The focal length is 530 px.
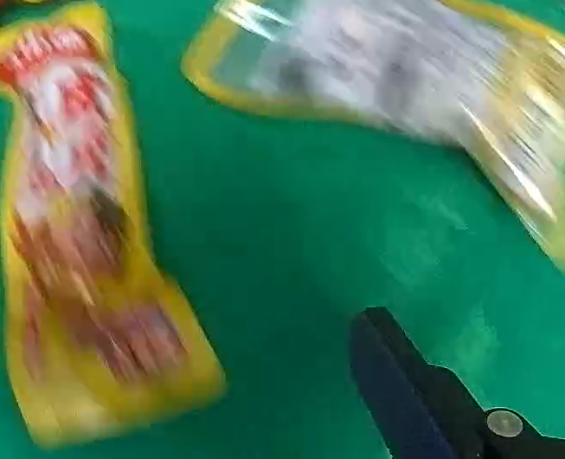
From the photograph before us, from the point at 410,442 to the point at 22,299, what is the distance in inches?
5.03

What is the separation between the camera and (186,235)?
0.174 meters

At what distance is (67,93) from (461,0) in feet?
0.534

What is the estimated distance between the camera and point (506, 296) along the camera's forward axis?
0.573 ft

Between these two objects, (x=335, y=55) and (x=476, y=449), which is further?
(x=335, y=55)

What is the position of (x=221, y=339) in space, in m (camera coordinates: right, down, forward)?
(-0.018, 0.035, 0.166)

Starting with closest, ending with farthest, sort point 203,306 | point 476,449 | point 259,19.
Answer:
point 476,449, point 203,306, point 259,19

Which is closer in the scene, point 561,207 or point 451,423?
point 451,423

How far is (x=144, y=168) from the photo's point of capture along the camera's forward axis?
17.9cm

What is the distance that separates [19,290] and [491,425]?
5.66 inches

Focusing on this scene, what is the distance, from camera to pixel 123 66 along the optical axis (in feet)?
0.625

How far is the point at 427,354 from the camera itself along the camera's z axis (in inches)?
6.62

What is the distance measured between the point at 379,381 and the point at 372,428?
2.49 inches

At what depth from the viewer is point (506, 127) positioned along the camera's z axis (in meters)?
0.169

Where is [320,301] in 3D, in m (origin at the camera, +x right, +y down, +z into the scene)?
(0.013, 0.023, 0.171)

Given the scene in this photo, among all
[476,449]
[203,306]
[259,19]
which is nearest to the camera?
[476,449]

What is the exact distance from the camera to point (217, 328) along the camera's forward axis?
0.546 ft

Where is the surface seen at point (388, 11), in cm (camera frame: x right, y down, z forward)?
(4.1, -7.6, 18.0)

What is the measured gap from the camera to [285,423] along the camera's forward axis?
6.30 inches

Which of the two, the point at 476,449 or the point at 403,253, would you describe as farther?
the point at 403,253

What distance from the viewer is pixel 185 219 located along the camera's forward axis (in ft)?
0.577

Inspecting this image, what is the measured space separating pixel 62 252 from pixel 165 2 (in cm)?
11.1

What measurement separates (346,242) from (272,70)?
6.5 centimetres
